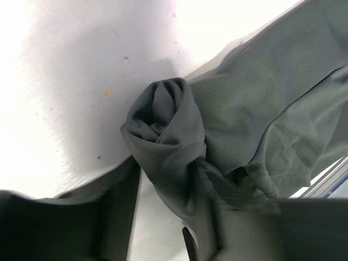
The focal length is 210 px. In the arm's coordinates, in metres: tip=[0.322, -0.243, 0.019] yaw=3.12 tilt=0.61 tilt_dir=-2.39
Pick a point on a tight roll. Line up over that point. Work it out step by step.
Tight roll: pixel (163, 125)
Going straight down, the gripper lands at: (164, 157)
Offset right in the image ≈ -0.008 m
Offset up in the image ≈ 0.033 m
Image right, in the arm's axes = (cos(yaw), sin(yaw)) = (cos(3.12), sin(3.12)) = (-1.000, 0.022)
Image up, in the arm's axes = (-sin(yaw), cos(yaw)) = (-0.022, -1.000)
Move = offset right × image right + offset up × image up = -0.008 × (-1.000, 0.022) + 0.033 × (-0.022, -1.000) = (0.007, -0.033) m
New position = tip + move = (0.322, -0.243) + (0.007, -0.033) = (0.329, -0.276) m
Length of the move = √(0.007² + (-0.033)²) = 0.034 m
Lined up to begin with (within 0.02 m)? 0.034 ≥ 0.02, so no
